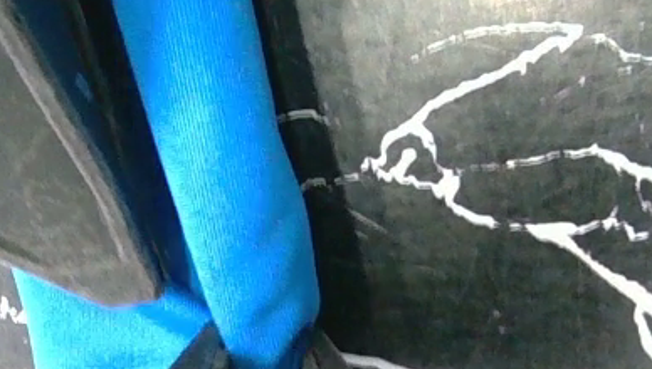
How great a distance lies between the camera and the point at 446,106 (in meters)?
0.124

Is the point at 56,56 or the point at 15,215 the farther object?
the point at 15,215

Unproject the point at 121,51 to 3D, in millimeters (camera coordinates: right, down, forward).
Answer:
(-34, -22, 121)

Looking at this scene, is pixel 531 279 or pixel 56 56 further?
pixel 531 279

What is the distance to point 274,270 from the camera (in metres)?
0.125

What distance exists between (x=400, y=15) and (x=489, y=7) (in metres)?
0.014

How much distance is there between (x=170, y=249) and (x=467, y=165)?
0.181 ft

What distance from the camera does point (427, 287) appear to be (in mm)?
135

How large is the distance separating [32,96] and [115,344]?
0.206 feet

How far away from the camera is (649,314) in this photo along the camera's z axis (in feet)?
0.398

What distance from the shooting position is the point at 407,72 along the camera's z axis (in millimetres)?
125

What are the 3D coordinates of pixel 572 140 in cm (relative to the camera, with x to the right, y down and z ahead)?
(3.9, -0.7, 11.8)

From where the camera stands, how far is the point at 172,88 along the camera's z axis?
0.115 metres

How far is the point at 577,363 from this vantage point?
0.128m

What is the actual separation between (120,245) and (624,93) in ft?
0.277

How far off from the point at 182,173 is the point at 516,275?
6.0 cm

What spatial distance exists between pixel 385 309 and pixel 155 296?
44 mm

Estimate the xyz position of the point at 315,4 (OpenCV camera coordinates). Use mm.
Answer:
(-2, -31, 128)

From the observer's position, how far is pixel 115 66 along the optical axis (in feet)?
0.399

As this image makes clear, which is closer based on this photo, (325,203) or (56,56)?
(56,56)

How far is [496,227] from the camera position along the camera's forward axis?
127mm
